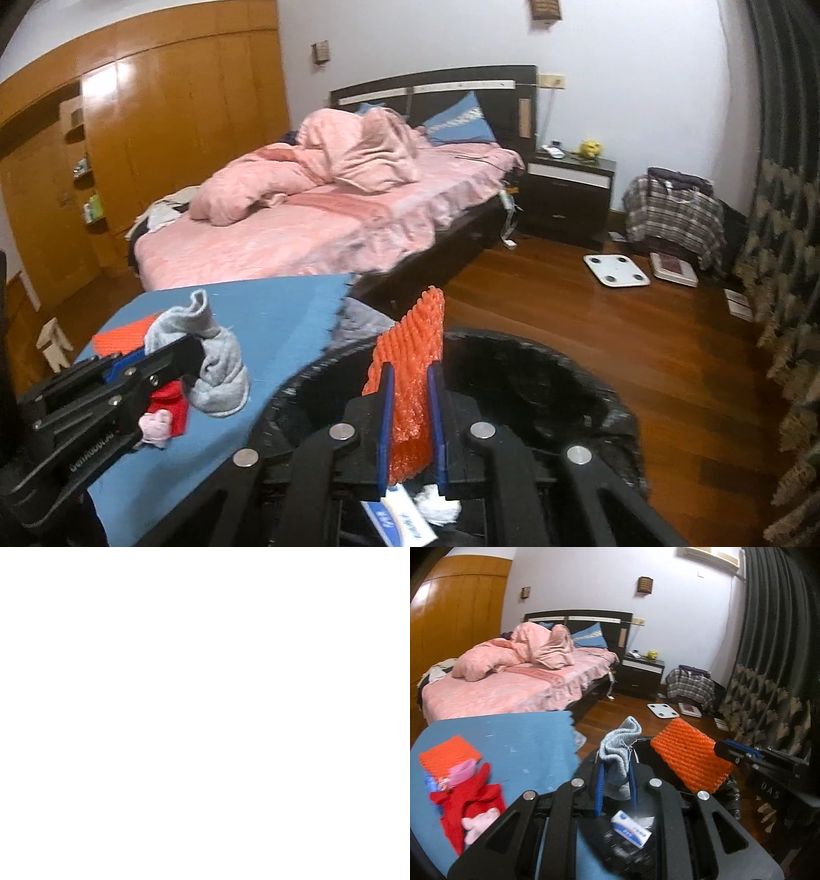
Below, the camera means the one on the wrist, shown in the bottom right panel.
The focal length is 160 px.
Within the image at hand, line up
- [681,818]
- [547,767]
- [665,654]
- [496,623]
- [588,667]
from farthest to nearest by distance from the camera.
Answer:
[496,623] > [665,654] > [588,667] > [547,767] > [681,818]

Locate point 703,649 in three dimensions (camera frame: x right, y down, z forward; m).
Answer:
(1.162, -0.867, 1.724)

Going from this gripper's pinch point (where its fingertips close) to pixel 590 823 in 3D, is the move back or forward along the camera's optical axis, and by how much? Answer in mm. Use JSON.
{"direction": "forward", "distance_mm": 41}

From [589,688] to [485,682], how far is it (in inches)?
32.71

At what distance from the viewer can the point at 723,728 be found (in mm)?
1558

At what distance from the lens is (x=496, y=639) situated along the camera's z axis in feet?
3.349

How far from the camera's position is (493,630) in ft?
7.174

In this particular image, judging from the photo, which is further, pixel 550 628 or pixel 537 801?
pixel 550 628

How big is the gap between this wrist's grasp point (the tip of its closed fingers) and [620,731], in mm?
24

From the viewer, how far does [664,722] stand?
4.914ft

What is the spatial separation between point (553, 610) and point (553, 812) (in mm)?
2766

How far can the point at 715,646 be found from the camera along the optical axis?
165.3 centimetres

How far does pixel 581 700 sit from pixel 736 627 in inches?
87.37

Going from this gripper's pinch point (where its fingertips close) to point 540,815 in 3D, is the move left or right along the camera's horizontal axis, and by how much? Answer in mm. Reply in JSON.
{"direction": "left", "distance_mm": 36}

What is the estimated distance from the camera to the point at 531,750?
304 mm

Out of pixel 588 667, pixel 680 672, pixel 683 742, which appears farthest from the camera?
pixel 680 672

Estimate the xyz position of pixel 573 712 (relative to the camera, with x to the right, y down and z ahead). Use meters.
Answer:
(-0.306, -0.024, 1.120)

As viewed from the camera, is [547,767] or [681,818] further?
[547,767]

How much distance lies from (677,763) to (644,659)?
172.9cm

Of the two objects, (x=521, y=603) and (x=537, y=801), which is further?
(x=521, y=603)

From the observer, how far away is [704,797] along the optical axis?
0.061m

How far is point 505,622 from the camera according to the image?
2.268 m

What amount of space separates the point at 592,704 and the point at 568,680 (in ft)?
1.769

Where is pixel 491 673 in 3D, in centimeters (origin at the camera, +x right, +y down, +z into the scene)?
(-85.5, -29.0, 80.2)

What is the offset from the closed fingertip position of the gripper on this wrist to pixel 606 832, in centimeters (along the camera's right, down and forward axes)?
(-1.2, 11.2, 2.6)

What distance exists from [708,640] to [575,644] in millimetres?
1735

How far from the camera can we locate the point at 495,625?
2.173 meters
